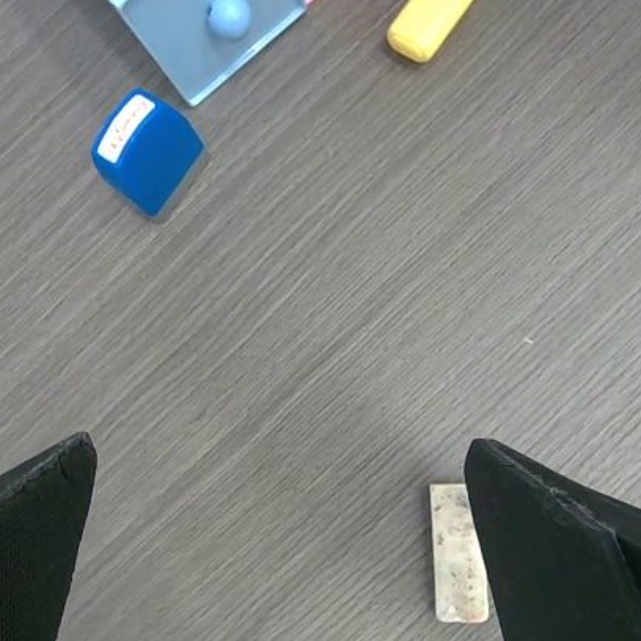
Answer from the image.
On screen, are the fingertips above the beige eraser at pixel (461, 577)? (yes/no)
yes
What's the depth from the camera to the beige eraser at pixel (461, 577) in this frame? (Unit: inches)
9.5
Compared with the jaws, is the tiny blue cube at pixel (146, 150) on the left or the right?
left
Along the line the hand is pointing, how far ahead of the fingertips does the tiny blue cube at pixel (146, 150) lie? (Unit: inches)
6.1
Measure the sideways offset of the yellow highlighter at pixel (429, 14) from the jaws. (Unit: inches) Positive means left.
-2.4
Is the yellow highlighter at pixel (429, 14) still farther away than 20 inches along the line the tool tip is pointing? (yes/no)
no
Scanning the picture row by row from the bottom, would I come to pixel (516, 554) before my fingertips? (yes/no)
yes
